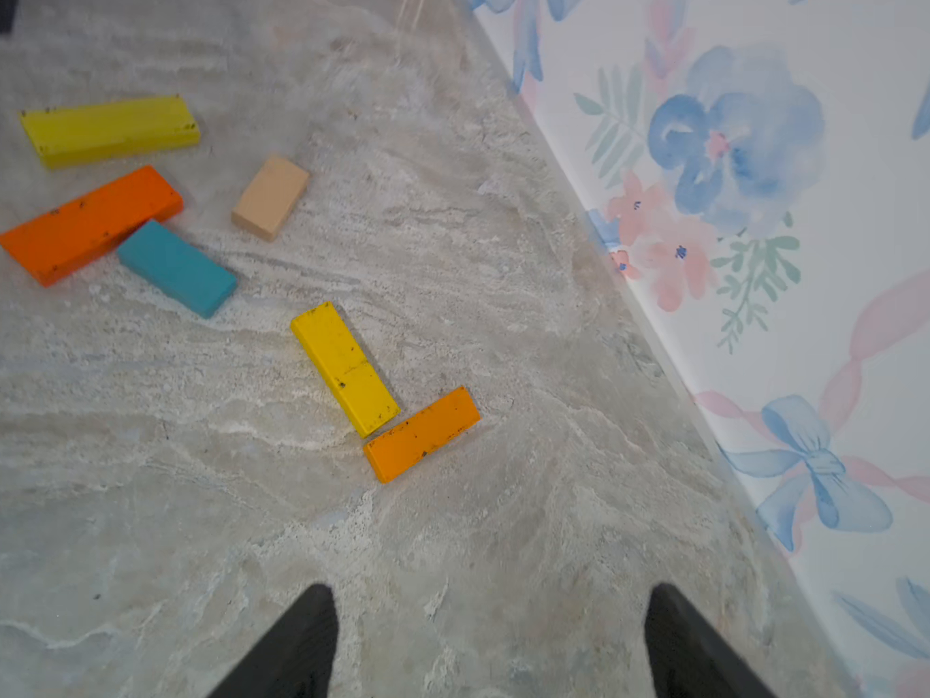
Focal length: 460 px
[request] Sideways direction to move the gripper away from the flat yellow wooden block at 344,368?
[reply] right
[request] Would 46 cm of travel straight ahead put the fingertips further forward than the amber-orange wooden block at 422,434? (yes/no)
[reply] Yes.
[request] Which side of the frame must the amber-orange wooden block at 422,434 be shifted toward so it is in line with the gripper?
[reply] right
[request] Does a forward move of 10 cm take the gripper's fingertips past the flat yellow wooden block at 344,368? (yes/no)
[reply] No.
